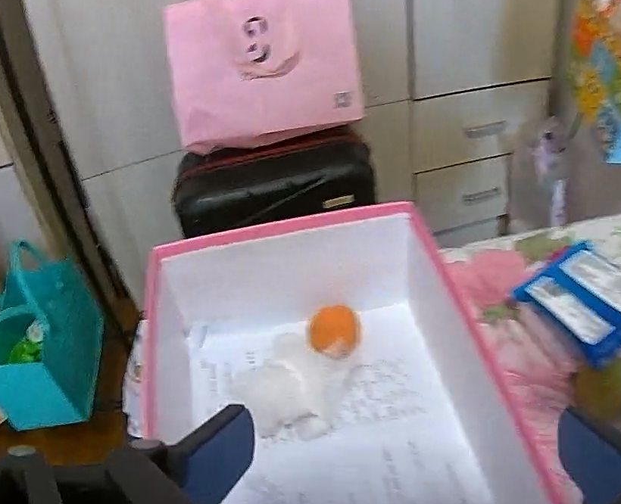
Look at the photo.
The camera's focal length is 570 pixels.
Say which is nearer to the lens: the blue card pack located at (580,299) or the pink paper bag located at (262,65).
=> the blue card pack
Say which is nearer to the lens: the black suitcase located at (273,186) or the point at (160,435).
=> the point at (160,435)
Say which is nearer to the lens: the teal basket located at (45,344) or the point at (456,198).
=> the teal basket located at (45,344)
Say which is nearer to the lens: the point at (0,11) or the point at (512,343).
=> the point at (512,343)
